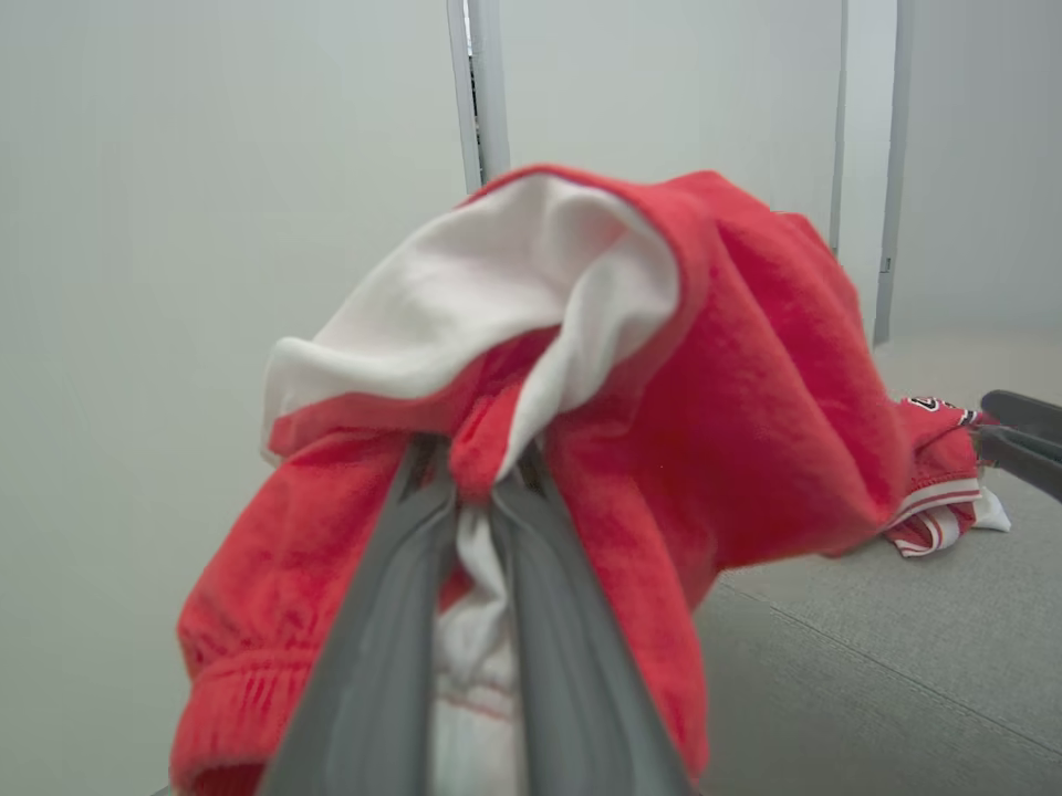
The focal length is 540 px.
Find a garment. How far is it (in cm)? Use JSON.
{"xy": [951, 504], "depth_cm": 42.1}
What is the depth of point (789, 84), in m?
1.14
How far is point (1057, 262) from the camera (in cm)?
98.8
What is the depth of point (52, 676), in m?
0.54
